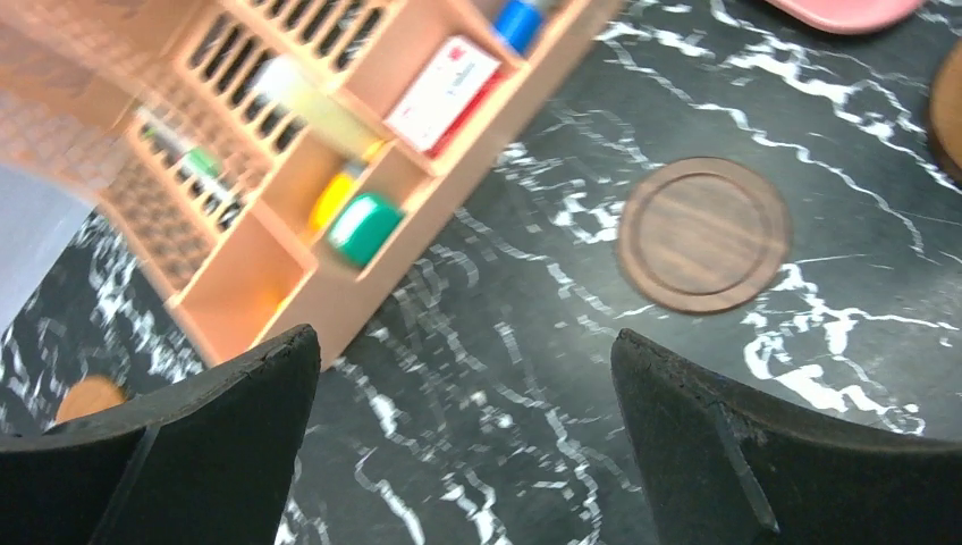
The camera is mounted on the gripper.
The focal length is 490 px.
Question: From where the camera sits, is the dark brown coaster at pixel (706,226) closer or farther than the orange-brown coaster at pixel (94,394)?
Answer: closer

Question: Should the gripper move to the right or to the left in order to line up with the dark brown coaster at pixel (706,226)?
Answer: right

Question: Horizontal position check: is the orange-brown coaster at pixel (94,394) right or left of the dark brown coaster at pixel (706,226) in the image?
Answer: left

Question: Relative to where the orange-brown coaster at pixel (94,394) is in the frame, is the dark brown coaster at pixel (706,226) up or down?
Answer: up

